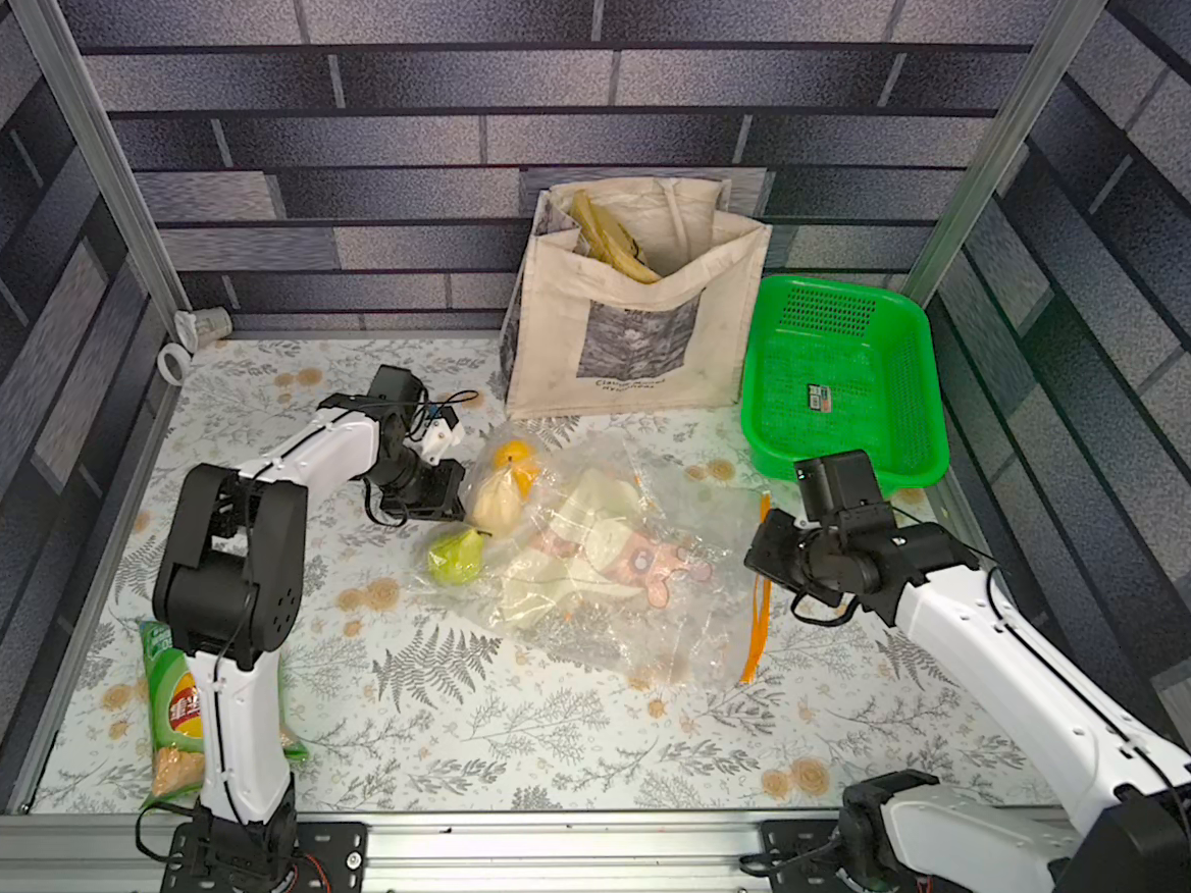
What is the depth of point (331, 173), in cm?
104.6
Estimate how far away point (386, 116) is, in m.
0.982
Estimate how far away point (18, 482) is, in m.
0.841
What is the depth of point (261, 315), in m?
1.253
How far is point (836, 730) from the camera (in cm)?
84.1
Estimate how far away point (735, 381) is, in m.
1.113
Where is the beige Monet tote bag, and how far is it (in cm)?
(579, 334), 99.5 cm
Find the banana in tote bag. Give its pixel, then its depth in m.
(608, 239), 0.965 m
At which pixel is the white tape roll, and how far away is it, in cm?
(194, 328), 117.2 cm
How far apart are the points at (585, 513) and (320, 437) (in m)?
0.388
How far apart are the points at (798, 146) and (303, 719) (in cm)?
97.5
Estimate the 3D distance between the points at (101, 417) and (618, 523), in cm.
71.4
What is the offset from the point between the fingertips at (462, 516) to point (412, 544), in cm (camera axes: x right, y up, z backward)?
-6.8, -4.2, -2.1
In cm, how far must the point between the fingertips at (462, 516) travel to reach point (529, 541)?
9.4
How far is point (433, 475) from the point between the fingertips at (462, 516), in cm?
10.7
